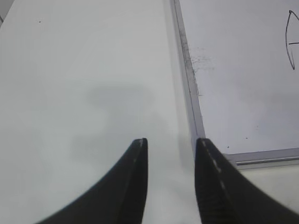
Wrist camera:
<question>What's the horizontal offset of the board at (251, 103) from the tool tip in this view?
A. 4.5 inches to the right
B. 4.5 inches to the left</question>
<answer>A</answer>
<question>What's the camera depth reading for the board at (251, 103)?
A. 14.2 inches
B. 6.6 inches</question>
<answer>A</answer>
